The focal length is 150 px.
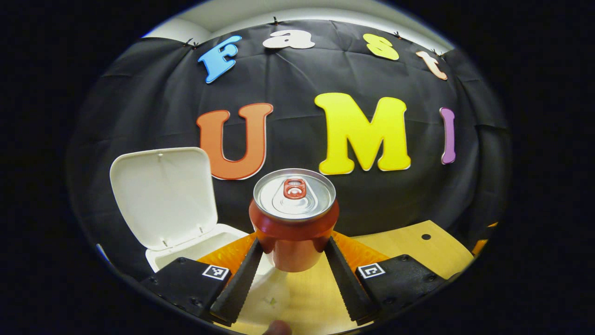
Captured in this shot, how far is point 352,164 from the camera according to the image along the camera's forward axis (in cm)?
45.2

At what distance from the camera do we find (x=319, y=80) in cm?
42.9

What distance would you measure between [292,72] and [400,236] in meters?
0.869

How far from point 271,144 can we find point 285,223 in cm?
41.5

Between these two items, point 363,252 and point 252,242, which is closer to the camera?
point 363,252

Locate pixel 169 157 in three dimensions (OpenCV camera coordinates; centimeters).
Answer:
(-18.9, -2.4, 16.2)

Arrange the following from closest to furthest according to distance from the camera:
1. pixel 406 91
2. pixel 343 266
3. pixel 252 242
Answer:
pixel 343 266 → pixel 252 242 → pixel 406 91

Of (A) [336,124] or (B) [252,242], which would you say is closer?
(B) [252,242]

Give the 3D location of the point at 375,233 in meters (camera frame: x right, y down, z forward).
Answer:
(0.344, 0.301, 0.524)

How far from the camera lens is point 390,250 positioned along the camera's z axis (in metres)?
0.406

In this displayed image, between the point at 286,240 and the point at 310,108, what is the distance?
462mm

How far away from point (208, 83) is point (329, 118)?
21.25 inches

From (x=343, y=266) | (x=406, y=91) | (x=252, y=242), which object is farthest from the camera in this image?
(x=406, y=91)

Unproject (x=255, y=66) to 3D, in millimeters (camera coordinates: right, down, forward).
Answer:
(-159, -478, 435)

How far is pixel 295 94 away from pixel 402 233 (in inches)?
30.63

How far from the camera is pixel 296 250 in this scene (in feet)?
0.309

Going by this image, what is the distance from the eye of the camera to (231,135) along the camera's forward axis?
472mm

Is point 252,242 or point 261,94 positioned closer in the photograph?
point 252,242

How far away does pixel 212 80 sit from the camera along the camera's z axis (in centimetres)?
44.3

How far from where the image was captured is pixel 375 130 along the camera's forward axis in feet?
1.396

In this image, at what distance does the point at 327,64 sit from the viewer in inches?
16.48

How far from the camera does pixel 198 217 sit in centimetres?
21.7

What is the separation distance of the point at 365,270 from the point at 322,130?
44.5cm
